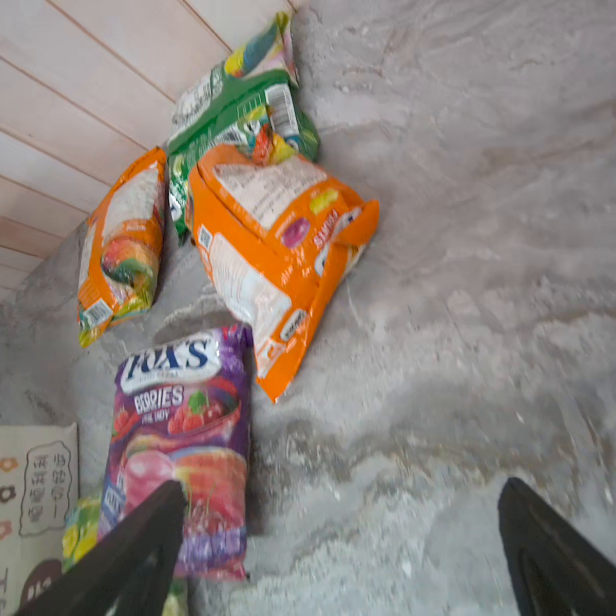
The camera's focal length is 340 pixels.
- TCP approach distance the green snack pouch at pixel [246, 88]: 23 centimeters
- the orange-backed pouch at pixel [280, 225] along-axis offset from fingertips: 12 centimeters
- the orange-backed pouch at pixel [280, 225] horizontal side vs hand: Left
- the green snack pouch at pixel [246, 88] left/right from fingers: Left: 7 centimeters
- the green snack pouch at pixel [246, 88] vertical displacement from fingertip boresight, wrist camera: Up: 11 centimeters
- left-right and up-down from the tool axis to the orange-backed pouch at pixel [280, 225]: Left: 4 centimeters / up: 4 centimeters
